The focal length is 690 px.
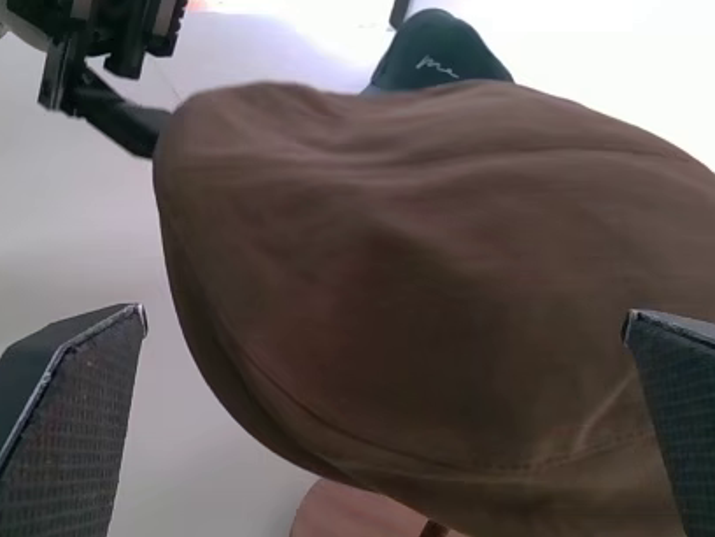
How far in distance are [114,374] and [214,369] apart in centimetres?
9.9

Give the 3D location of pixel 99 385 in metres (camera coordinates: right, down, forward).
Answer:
(-0.032, 0.015, 0.083)

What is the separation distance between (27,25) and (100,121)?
4.6cm

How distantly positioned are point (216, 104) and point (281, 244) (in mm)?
71

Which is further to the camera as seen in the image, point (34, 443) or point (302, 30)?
point (302, 30)

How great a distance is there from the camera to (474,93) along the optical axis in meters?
0.26

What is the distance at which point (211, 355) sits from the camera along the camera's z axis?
0.19 metres

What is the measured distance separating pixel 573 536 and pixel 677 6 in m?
0.81

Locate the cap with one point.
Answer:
(472, 320)

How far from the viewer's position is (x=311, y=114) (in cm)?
24.4

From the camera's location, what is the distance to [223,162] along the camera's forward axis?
8.16 inches

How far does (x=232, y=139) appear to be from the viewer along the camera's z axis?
221 mm

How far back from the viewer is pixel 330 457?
0.17 metres

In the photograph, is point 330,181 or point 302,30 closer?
point 330,181

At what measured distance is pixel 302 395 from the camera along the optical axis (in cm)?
17.2

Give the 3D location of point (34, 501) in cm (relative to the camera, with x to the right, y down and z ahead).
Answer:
(-3.1, 2.3, 6.4)

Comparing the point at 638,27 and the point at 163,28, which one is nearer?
the point at 163,28

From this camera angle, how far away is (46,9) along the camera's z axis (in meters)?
0.25
